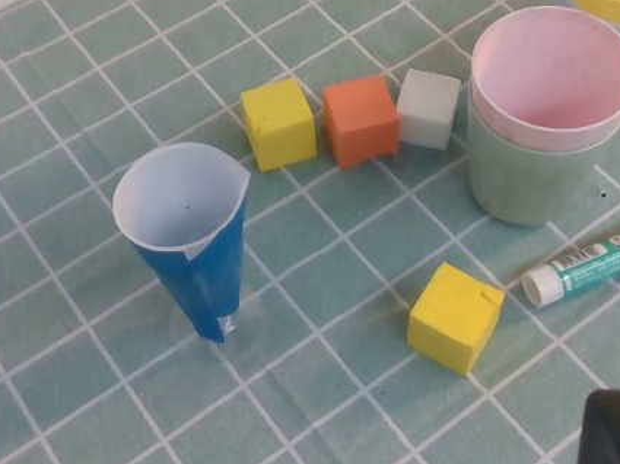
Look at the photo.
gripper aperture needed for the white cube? Edge to edge, the white cube spans 3.1 cm.
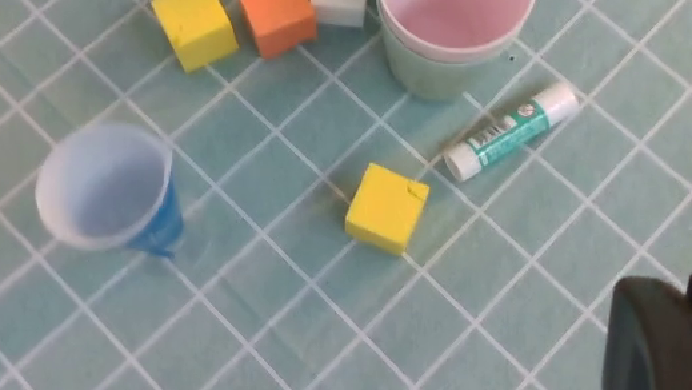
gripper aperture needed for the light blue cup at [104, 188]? Edge to edge, the light blue cup at [104, 188] spans 5.6 cm.
